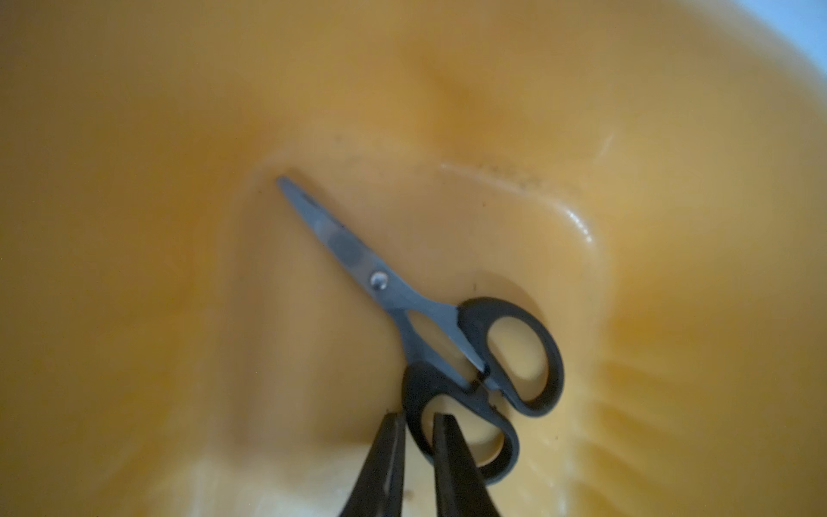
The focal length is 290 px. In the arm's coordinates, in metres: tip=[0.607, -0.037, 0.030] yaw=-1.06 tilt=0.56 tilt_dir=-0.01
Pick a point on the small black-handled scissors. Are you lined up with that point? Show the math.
Small black-handled scissors: at (359, 264)
Going straight down, the gripper lands at: (413, 419)
Gap right in the image ≈ -0.019 m
Gap up in the image ≈ 0.051 m
Image right, in the arm's axes = (cos(yaw), sin(yaw)) = (cos(-1.06), sin(-1.06)) = (0.489, -0.872)
Image up, in the arm's axes = (-sin(yaw), cos(yaw)) = (0.872, 0.489)
Move = gap right · image right + gap up · image up = -0.019 · (0.489, -0.872) + 0.051 · (0.872, 0.489) = (0.035, 0.042) m
Goal = tip + move = (0.607, -0.037) + (0.035, 0.042) = (0.642, 0.005) m
Length of the move = √(0.035² + 0.042²) = 0.055 m
Lined up (within 0.02 m)? 0.055 ≥ 0.02, so no
